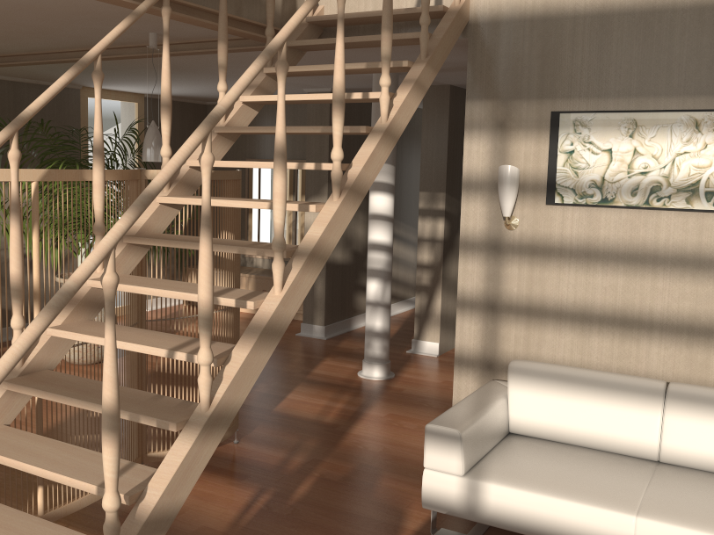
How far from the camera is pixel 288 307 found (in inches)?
115

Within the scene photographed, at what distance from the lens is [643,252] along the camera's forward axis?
3.99 m

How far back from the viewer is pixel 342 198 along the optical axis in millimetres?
3217

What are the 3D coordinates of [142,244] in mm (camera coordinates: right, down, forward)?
(-976, -104, 3506)

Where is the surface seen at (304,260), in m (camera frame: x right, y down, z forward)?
(-0.20, -0.03, 2.99)

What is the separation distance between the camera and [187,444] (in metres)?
2.49

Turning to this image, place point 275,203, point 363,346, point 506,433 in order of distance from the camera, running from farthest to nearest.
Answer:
point 363,346
point 506,433
point 275,203

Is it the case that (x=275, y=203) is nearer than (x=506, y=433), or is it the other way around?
(x=275, y=203)

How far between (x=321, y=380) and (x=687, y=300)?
9.88 ft

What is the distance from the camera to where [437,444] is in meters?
3.40

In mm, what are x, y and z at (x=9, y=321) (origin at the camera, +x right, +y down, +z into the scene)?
(-3225, 498, 7129)

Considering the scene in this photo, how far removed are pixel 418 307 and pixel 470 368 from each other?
263 cm

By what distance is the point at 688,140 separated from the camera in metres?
3.82

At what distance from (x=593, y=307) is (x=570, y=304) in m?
0.12

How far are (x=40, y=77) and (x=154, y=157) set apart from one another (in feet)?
9.04

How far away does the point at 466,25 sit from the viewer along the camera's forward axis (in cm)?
430

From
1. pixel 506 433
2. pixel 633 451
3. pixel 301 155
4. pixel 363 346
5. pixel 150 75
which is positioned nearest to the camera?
pixel 633 451

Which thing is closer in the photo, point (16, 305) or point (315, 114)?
point (16, 305)

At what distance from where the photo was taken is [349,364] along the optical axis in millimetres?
6668

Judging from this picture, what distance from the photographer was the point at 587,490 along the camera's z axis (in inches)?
127

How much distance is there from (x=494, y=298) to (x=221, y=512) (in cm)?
185

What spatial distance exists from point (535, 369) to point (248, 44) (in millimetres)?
2686

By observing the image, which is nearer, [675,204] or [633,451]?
[633,451]
